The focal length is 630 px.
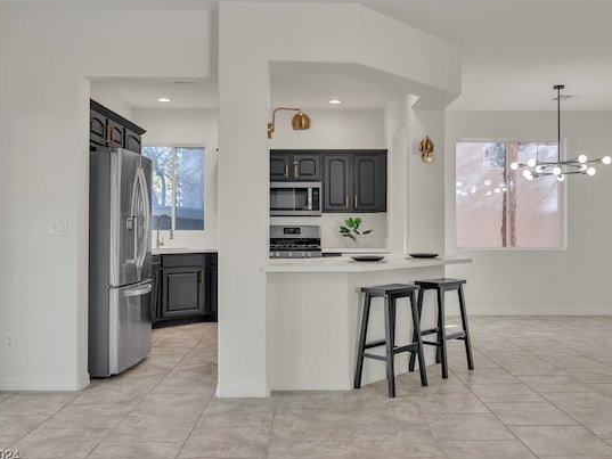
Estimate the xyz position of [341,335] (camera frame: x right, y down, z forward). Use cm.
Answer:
(24, 73, 430)

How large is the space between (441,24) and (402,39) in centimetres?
31

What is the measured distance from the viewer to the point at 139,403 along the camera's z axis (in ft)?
13.1

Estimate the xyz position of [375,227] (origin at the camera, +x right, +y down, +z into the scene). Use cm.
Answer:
(88, -3, 793)

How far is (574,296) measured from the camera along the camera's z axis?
797 cm

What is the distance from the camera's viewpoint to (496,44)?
513 cm

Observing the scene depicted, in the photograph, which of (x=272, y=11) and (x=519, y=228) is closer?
(x=272, y=11)

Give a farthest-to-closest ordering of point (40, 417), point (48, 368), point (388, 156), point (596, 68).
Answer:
point (388, 156), point (596, 68), point (48, 368), point (40, 417)

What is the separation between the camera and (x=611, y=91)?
6807 millimetres

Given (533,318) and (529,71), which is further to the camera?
(533,318)

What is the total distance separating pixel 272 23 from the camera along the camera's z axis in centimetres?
421

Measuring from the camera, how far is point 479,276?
7.95 metres

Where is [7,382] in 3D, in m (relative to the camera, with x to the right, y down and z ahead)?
(-2.04, 1.04, 4.33)

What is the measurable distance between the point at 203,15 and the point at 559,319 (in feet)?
18.6

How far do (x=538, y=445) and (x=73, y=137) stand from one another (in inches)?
138

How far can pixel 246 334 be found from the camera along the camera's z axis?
4.16 meters

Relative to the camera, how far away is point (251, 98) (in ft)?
13.7

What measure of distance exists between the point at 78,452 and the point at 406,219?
13.9 feet

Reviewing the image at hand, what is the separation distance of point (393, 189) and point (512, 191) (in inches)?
67.8

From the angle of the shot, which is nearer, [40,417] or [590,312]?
[40,417]

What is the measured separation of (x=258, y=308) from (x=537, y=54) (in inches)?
132

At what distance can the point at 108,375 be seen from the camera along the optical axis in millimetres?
4634

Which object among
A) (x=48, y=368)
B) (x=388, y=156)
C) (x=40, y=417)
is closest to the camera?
(x=40, y=417)
